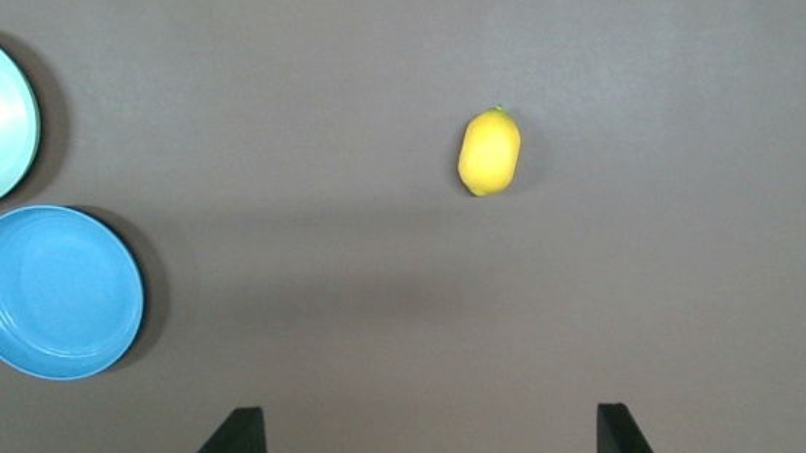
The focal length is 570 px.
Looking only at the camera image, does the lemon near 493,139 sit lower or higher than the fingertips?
higher
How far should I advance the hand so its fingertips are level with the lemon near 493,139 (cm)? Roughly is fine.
40
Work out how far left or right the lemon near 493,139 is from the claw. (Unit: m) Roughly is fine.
right 0.04
